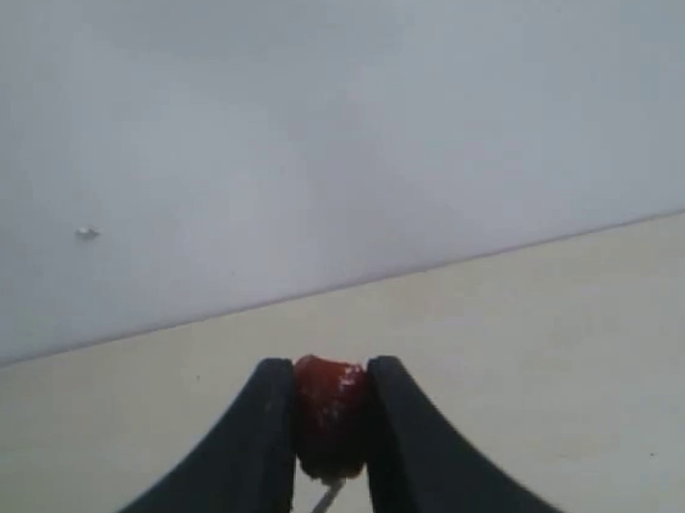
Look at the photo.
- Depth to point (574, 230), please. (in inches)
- It's 17.4 inches away.
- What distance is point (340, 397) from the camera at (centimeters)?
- I'd estimate 11.0 centimeters.
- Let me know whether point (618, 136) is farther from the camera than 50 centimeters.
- no
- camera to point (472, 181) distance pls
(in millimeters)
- Looks like 415 millimeters.
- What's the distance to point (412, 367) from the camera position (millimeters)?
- 423 millimeters.
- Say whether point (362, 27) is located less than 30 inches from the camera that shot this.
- yes
